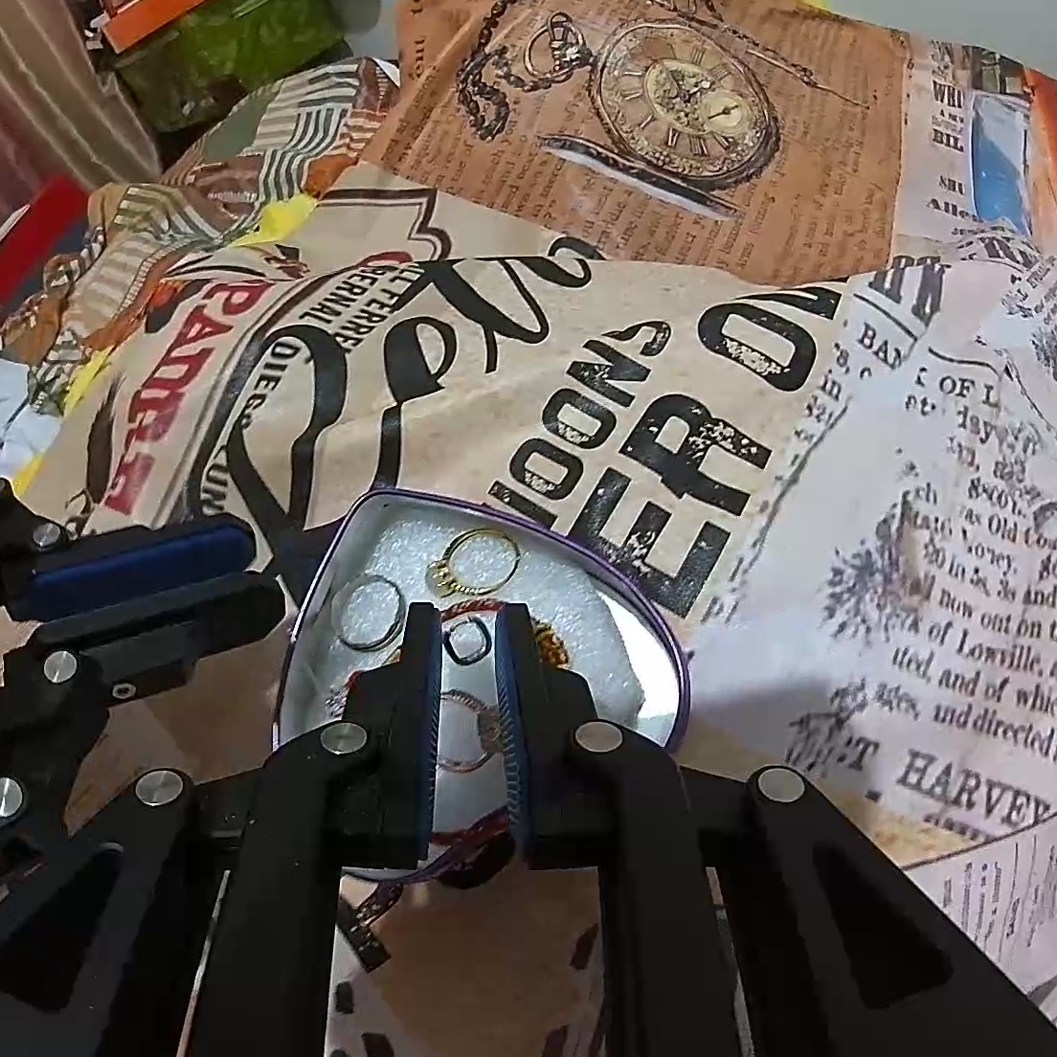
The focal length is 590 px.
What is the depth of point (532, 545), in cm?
15.3
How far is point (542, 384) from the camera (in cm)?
18.6
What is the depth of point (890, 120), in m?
0.29
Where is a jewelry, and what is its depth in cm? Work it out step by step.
Location: (440, 573)
Endpoints: (446, 594), (507, 534)
Size in the image = sqrt((507 - 446)**2 + (594 - 534)**2) = 86 px
Actual size ~ 2.3 cm
Depth = focal length * actual size / size in the image = 590 * 2.3 / 86 = 15.8 cm
